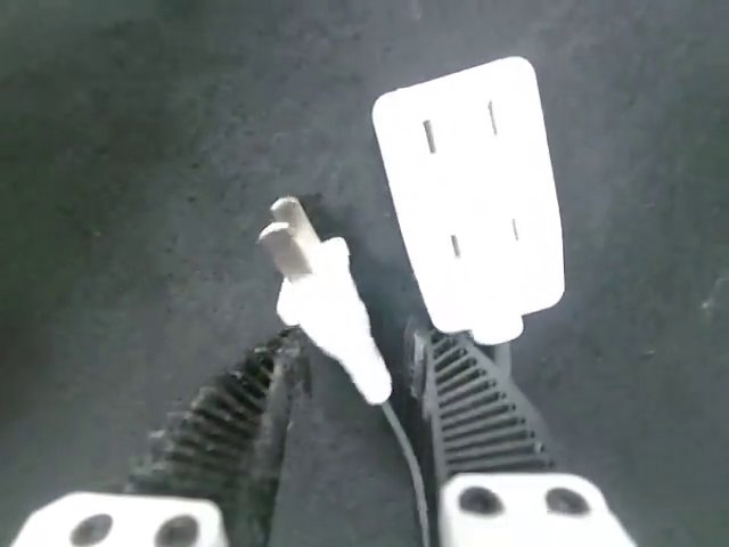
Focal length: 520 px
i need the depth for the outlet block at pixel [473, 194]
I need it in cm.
10.7
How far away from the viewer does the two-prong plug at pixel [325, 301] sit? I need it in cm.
11.2
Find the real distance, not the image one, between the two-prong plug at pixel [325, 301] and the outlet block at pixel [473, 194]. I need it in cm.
3.9
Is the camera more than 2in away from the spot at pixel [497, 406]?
yes
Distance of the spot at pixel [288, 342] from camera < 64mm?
no
